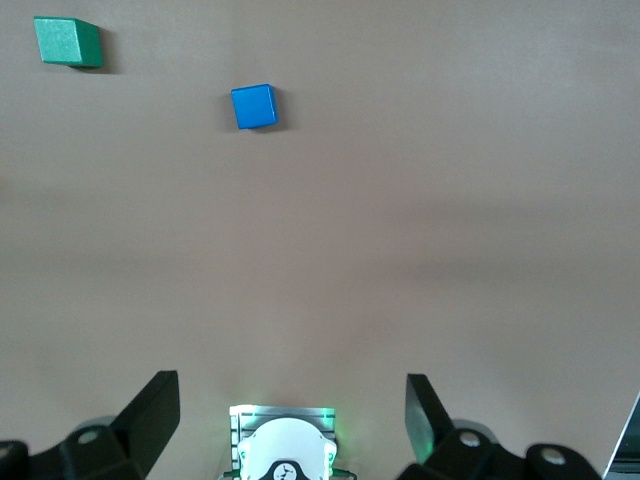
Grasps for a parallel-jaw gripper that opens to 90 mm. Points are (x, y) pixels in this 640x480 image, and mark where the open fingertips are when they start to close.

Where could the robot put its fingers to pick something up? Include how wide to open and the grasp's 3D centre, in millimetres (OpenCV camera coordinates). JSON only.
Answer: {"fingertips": [[231, 112], [284, 101]], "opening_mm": 73, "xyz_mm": [-87, -181, 519]}

